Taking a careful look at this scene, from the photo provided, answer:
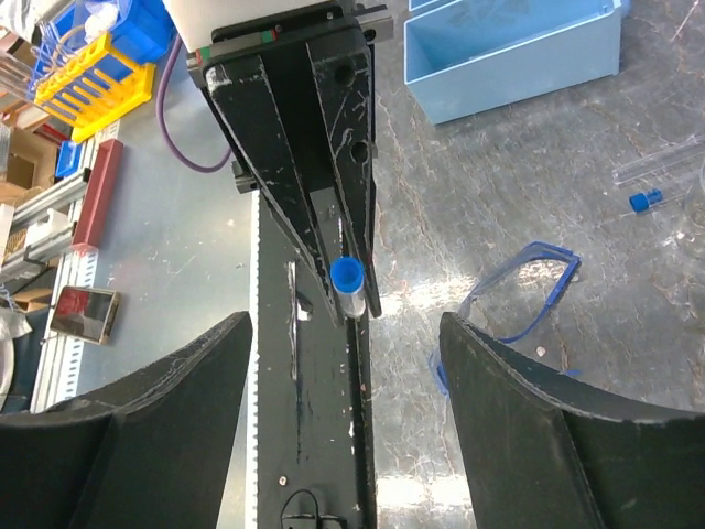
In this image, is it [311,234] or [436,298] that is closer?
[311,234]

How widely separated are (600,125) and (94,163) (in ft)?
2.680

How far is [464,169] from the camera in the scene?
16.16 inches

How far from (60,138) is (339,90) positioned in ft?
9.442

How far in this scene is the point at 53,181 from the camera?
2.454 meters

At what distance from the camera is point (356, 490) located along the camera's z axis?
37.4cm

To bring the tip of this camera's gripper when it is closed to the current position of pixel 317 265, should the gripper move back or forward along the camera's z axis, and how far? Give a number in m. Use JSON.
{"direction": "forward", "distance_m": 0.046}

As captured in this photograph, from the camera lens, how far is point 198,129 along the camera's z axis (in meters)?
0.660

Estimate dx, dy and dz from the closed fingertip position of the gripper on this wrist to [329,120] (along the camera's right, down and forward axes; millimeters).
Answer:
(-6, -77, 18)

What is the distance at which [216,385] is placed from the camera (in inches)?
4.32

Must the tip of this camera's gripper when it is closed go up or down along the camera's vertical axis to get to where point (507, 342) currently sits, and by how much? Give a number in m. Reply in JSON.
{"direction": "down", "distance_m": 0.039}

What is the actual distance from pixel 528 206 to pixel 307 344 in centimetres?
24.7

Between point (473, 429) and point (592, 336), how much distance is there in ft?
0.831

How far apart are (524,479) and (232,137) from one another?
0.506 ft

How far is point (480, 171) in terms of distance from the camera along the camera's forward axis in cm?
40.1

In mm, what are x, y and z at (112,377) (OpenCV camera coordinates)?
(-328, 155, 591)

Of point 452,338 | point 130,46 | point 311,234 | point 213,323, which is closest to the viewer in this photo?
point 452,338

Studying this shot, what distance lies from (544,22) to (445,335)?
384mm

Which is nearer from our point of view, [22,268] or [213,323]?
[213,323]

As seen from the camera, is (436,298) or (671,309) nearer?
(671,309)

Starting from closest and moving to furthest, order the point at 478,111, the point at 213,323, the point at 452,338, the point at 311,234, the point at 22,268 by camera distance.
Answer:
the point at 452,338 < the point at 311,234 < the point at 478,111 < the point at 213,323 < the point at 22,268

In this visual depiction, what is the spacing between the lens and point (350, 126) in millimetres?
171

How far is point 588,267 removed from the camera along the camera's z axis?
1.088 feet

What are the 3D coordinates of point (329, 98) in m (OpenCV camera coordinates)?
(-0.008, -0.062, 0.161)

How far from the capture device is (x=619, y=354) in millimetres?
305

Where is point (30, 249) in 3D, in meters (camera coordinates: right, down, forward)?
(-0.588, -0.029, 0.782)

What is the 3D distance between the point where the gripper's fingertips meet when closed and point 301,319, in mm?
312
